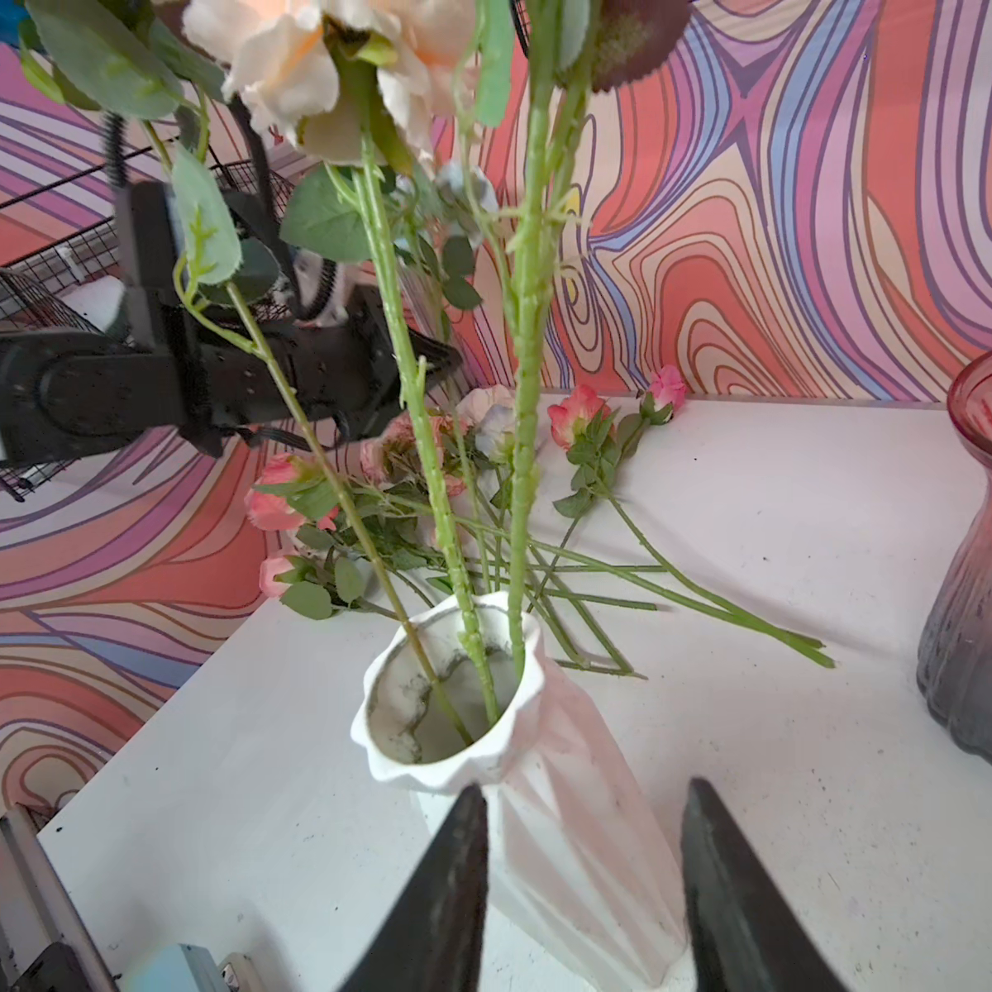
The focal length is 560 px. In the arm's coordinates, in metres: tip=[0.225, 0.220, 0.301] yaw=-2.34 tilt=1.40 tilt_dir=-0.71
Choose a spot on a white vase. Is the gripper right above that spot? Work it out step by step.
White vase: at (583, 876)
Spot straight below the gripper: below the picture
Gap right in the picture ≈ -0.038 m
Gap up in the picture ≈ 0.042 m
Picture right, in the arm's axes = (cos(yaw), sin(yaw)) = (cos(-2.34), sin(-2.34)) = (-0.696, -0.718)
Picture up, in the arm's axes = (-sin(yaw), cos(yaw)) = (0.718, -0.696)
Move = gap right · picture right + gap up · picture up = -0.038 · (-0.696, -0.718) + 0.042 · (0.718, -0.696) = (0.057, -0.002) m
Target = tip + move = (0.225, 0.220) + (0.057, -0.002) = (0.282, 0.218) m
Distance to move = √(0.057² + (-0.002)²) = 0.057 m
Lined up (within 0.02 m)? 0.057 ≥ 0.02, so no
